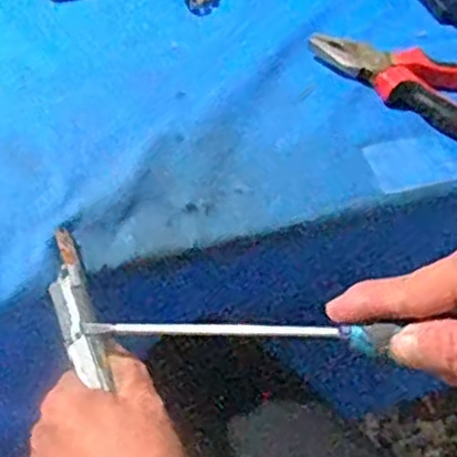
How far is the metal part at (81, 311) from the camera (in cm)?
42.9
